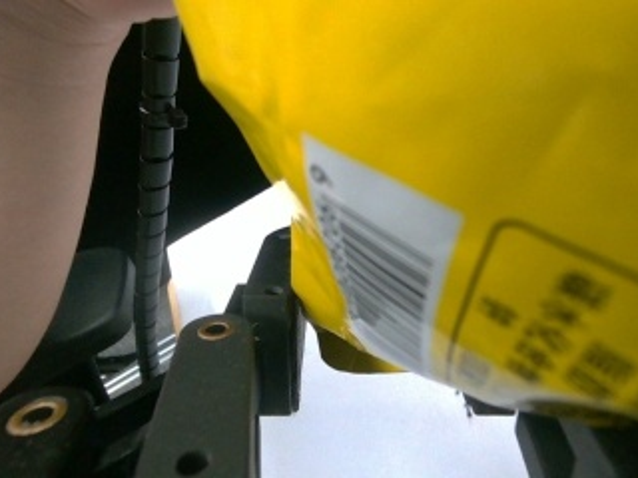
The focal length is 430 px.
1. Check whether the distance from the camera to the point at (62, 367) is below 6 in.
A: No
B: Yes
A
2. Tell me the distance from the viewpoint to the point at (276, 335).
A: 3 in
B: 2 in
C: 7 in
A
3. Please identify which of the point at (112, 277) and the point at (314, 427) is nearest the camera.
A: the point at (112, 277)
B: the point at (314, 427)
B
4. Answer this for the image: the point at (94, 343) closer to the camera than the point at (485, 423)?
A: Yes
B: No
B
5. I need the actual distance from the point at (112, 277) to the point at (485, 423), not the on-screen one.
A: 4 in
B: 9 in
B
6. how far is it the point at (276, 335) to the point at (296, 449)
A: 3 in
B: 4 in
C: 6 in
C
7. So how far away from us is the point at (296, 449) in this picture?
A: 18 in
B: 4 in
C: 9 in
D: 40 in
C
